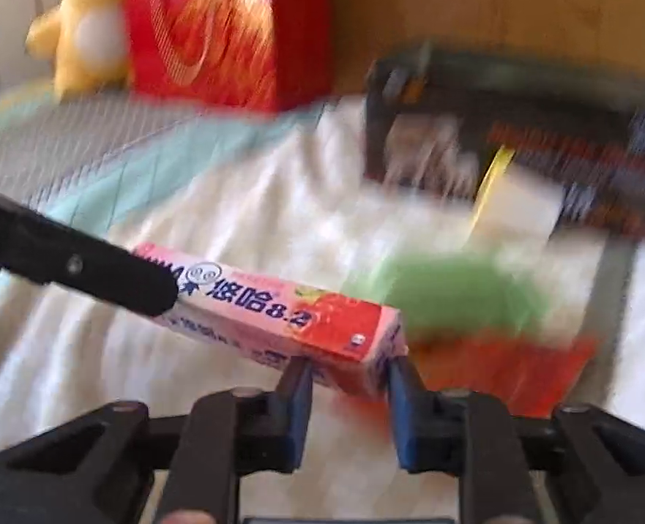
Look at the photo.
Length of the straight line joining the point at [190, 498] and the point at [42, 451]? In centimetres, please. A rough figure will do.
3 centimetres
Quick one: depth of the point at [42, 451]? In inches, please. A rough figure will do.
3 inches
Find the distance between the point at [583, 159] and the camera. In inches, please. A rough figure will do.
11 inches
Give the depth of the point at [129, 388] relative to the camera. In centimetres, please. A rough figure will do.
22 centimetres
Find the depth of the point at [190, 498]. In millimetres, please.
64 millimetres
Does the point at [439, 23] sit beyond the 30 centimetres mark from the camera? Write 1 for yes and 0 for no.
1
